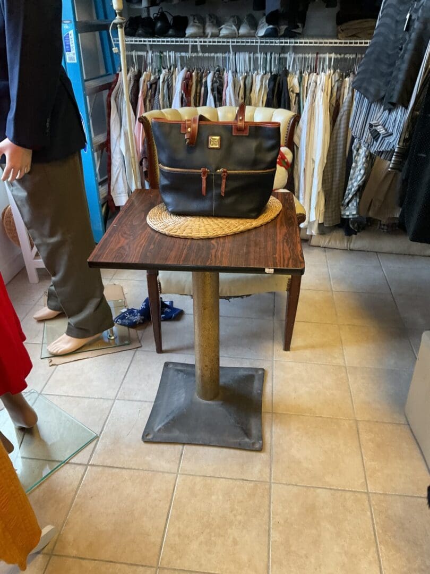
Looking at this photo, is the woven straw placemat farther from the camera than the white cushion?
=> no
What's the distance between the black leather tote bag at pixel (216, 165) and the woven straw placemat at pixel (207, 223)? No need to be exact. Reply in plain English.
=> The distance of the black leather tote bag at pixel (216, 165) from the woven straw placemat at pixel (207, 223) is about 0.2 m.
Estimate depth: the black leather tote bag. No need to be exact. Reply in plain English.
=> In camera coordinates, the black leather tote bag has a depth of 1.8 m.
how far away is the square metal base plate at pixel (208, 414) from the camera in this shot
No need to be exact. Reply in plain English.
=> As far as I can tell, the square metal base plate at pixel (208, 414) is 2.2 m from the camera.
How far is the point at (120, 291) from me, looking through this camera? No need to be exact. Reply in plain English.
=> From where the picture was taken, the point at (120, 291) is about 3.0 m away.
